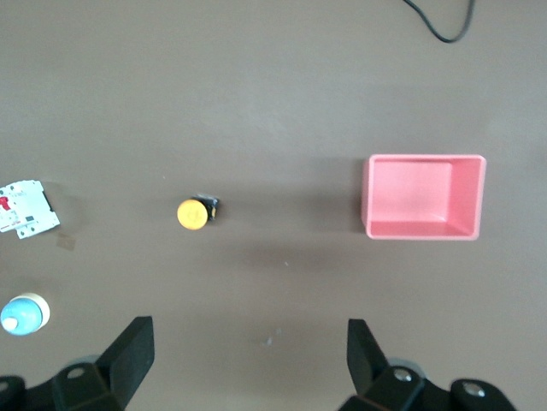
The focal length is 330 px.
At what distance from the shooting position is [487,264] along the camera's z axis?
0.505m

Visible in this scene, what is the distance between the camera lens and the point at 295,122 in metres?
0.483

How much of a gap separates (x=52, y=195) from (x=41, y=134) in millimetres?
93

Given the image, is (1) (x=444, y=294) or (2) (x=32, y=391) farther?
(1) (x=444, y=294)

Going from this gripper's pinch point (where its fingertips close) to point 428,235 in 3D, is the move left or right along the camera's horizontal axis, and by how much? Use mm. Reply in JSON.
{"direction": "right", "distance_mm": 214}

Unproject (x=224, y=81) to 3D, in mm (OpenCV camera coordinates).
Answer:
(-74, -181, 477)

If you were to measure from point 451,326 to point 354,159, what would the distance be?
0.310 metres

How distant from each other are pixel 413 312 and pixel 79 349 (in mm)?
556

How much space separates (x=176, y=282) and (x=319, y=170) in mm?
286

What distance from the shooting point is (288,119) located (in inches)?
18.99

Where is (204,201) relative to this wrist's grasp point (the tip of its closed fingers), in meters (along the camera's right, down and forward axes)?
(-0.092, -0.067, 0.314)

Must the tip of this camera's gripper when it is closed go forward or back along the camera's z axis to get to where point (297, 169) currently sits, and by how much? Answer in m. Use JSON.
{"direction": "forward", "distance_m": 0.330}

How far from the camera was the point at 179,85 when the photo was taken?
18.92 inches

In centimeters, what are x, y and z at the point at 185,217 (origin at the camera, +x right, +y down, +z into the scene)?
(-11.8, 1.4, 42.9)

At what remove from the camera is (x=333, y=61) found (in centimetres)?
46.7

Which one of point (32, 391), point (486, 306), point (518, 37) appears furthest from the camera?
point (486, 306)

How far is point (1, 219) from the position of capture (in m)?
0.451

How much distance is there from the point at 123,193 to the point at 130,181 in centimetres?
2.2

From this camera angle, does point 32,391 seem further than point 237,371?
No

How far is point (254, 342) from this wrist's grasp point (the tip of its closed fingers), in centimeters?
41.0

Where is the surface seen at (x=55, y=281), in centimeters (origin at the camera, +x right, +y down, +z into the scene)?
(-36.0, 12.2, 53.6)

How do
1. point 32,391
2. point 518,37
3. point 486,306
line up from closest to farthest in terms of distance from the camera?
point 32,391 < point 518,37 < point 486,306

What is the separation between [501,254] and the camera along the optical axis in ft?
1.646

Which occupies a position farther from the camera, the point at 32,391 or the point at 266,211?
the point at 266,211

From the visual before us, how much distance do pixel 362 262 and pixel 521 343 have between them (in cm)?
29.0

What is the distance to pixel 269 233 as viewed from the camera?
510 mm

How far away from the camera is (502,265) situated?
0.504 metres
